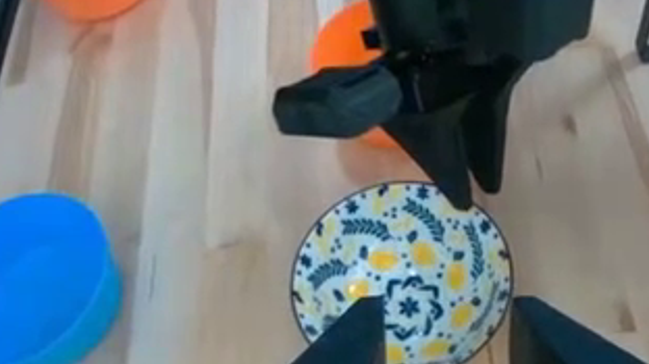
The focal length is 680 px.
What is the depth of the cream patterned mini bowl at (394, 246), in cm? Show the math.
True span ≈ 11.9 cm
Opposite edges: (310, 231), (495, 325)
Span in the image = sqrt((495 - 310)^2 + (325 - 231)^2) = 208 px
Distance = focal length * true span / span in the image = 680 * 11.9 / 208 = 38.9 cm
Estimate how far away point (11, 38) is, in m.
0.583
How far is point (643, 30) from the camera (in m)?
0.474
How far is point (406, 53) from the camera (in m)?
0.317
